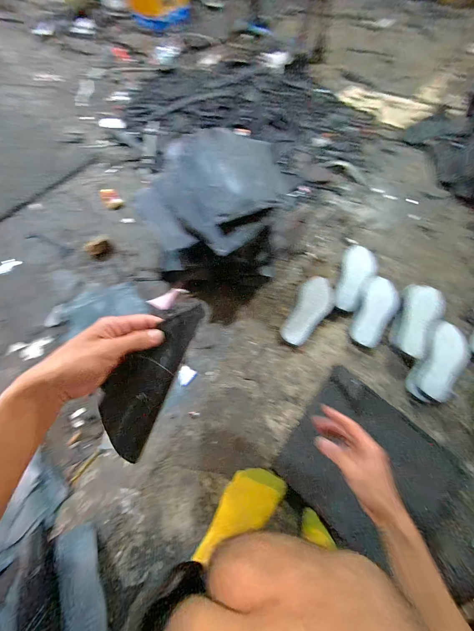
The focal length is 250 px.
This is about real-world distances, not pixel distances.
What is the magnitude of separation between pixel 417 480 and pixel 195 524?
0.507 metres

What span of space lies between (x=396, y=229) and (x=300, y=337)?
59.8 centimetres

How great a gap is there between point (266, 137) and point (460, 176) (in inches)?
32.09

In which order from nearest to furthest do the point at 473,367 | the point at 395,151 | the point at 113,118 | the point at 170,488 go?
the point at 170,488, the point at 473,367, the point at 395,151, the point at 113,118

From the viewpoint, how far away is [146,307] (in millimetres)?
758

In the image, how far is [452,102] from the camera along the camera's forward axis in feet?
3.809

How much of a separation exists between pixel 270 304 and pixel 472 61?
5.651 feet

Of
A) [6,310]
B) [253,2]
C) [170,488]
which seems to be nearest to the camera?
[170,488]

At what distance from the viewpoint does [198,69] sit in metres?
1.244

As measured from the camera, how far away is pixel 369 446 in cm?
37.5

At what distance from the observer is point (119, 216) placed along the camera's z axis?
91.8 centimetres

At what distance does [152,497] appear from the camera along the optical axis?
0.534 meters

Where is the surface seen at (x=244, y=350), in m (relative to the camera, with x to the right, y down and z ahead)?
(0.020, 0.096, 0.690)

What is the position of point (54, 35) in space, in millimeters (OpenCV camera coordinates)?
(-1032, -1590, 1411)

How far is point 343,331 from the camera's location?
2.347 feet

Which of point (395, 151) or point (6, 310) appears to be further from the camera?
point (395, 151)

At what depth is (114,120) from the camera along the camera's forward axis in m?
1.133

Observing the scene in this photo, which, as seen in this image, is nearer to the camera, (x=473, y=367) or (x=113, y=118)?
(x=473, y=367)

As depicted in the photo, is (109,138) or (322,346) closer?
(322,346)

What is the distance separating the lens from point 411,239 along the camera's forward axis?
877 millimetres

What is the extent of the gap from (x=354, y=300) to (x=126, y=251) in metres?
0.757

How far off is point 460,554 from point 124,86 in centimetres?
203.1

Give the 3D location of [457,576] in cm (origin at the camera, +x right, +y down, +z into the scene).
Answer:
(43.8, 51.9, 49.5)
